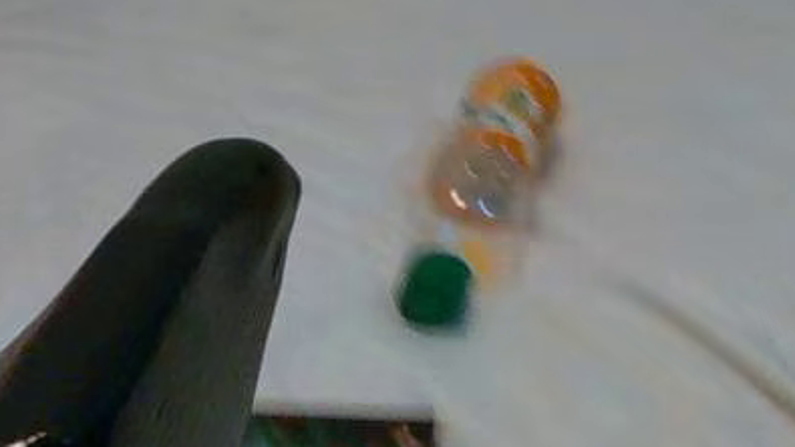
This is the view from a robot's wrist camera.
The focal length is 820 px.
To fit around the bottle located at <471, 208>, the fingers should spread two inches.
For the green cap located at <431, 299>, the width is one inch.
